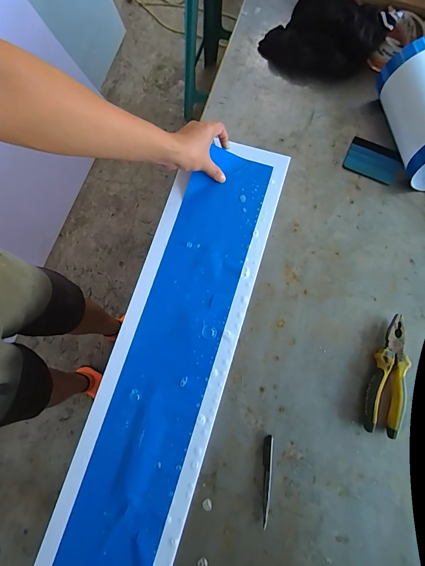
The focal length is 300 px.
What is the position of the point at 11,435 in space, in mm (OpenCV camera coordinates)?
(-793, 600, 1184)

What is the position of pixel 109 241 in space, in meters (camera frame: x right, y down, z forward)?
(-0.459, -0.184, 1.343)

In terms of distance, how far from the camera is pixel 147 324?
0.524 m

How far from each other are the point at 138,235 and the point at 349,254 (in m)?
0.996

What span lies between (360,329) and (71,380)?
3.026 feet

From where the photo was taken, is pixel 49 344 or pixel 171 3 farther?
pixel 171 3

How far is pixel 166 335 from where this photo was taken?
0.522m

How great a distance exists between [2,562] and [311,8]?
188.5 centimetres

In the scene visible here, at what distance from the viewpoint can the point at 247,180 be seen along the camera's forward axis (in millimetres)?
567

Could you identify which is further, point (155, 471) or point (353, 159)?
point (353, 159)

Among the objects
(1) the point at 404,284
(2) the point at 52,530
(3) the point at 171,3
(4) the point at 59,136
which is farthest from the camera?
(3) the point at 171,3

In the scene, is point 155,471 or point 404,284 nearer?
point 155,471

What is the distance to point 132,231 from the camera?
1.348 m

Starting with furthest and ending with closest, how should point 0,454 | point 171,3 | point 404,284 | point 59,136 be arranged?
point 171,3, point 0,454, point 404,284, point 59,136

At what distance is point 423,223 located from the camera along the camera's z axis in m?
0.556

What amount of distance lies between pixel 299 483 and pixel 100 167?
1423 millimetres

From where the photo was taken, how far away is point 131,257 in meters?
1.325

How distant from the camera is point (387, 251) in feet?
1.783

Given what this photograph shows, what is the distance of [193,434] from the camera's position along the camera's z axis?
48.1cm

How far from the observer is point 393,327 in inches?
19.75

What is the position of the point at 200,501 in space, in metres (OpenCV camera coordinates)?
(-0.018, 0.342, 0.469)

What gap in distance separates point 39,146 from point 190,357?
0.368 meters

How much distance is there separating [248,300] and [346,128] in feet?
1.317
